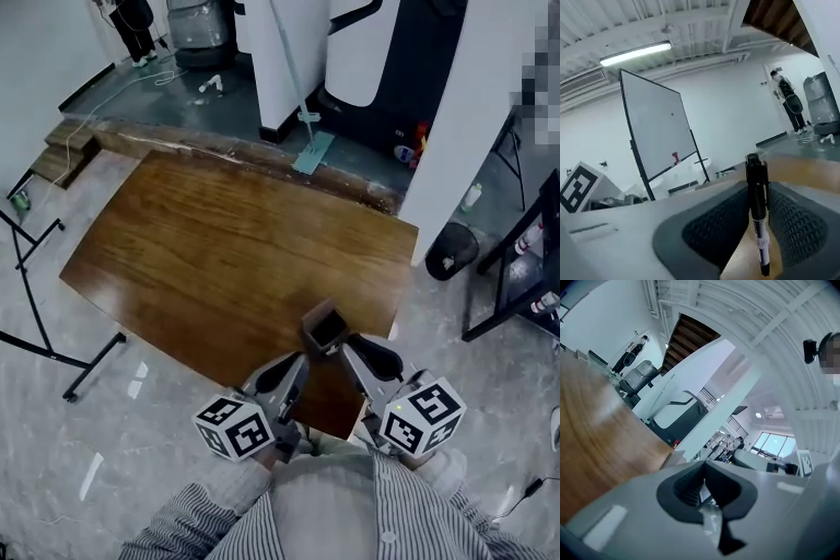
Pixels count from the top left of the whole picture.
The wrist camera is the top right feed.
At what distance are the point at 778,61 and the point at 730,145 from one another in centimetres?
265.1

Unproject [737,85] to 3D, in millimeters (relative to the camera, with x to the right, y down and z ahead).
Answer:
(868, -1335, 3586)

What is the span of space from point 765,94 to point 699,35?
6.986ft

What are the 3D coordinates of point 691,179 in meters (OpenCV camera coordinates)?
(-0.210, 0.881, 3.693)

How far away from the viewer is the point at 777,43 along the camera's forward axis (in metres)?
2.925

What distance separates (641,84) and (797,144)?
8.253 ft

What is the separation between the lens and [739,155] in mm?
3653

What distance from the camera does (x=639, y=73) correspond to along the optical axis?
364.5 cm

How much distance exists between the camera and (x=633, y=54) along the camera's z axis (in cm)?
231.9

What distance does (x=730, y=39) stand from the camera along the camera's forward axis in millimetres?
2556

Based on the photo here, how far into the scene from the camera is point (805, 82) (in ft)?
6.799

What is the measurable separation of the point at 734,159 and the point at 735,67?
226.8 centimetres

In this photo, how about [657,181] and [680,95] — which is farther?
[657,181]

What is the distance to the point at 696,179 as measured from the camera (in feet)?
12.000

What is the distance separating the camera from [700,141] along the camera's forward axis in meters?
3.693

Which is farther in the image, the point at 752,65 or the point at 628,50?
the point at 752,65

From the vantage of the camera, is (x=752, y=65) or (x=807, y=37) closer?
(x=807, y=37)

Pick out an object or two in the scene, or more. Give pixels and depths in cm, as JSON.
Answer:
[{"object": "black pen", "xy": [757, 213], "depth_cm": 10.7}]
